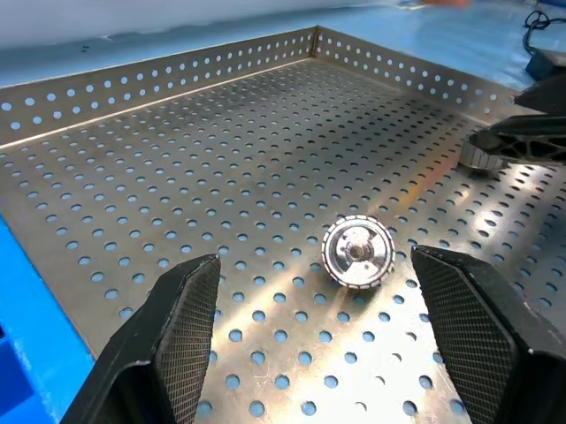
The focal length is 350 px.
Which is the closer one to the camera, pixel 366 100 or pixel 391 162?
pixel 391 162

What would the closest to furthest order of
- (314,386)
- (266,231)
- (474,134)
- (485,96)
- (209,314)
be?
(209,314) < (314,386) < (266,231) < (474,134) < (485,96)

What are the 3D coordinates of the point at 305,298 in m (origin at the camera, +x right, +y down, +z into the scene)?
(0.011, 0.044, 0.185)

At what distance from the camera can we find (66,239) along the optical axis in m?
0.20

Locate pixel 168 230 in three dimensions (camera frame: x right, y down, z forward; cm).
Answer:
(-7.1, 1.0, 21.3)

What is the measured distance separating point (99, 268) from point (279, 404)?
4.65 inches

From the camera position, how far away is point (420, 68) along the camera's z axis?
1.269 feet

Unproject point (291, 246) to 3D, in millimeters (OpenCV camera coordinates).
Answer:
(4, 19, 212)

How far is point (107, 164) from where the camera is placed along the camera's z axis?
25.5cm

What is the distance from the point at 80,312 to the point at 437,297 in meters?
0.16

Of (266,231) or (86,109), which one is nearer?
(266,231)

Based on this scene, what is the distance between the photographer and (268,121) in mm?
326

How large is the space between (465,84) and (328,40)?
181 millimetres

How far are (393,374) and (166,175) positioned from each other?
0.632 ft

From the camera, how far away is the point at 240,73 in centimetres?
39.5

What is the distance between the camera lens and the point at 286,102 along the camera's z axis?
358mm

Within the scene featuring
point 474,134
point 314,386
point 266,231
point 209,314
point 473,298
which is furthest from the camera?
point 474,134

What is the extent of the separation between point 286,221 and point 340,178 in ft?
0.22

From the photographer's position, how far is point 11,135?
262 mm

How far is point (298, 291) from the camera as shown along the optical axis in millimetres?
187

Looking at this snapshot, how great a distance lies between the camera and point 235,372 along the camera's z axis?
0.499ft

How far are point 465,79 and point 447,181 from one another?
15.3cm

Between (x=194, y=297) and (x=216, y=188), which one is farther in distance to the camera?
(x=216, y=188)
